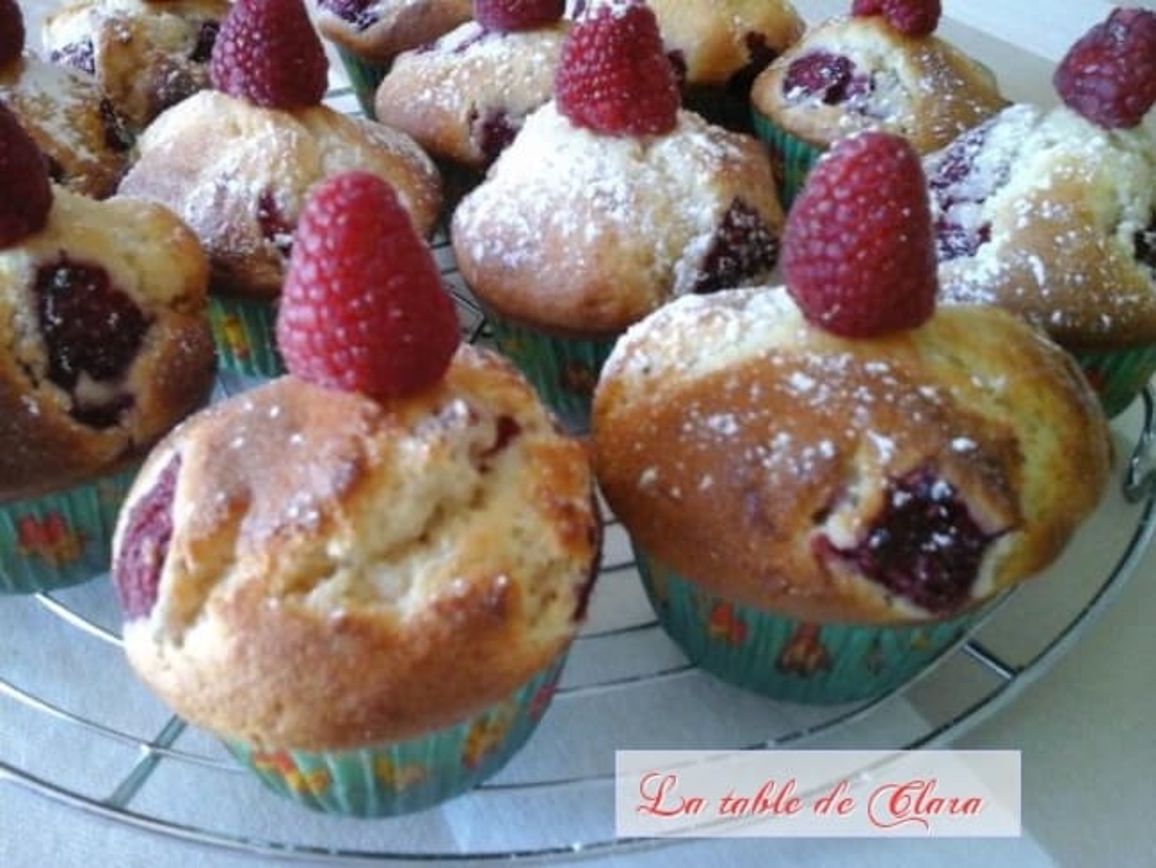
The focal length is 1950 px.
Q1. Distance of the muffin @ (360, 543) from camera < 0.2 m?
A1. no

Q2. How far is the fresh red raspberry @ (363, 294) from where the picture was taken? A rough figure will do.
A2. 0.25 m, roughly.

